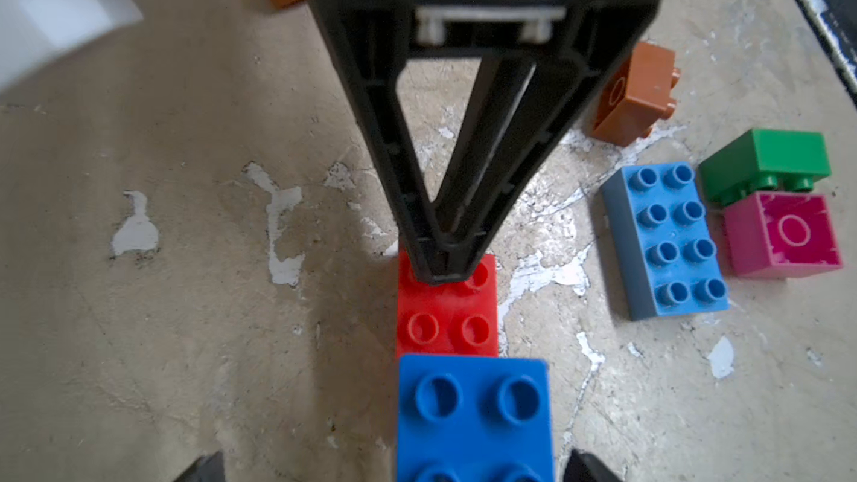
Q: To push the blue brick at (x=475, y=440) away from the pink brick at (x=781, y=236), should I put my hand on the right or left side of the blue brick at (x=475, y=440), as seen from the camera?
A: right
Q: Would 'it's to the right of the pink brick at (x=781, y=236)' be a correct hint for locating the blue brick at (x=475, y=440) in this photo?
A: no
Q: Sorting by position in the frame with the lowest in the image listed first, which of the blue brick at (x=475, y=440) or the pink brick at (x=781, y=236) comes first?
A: the blue brick
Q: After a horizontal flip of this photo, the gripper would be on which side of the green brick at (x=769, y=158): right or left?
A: right
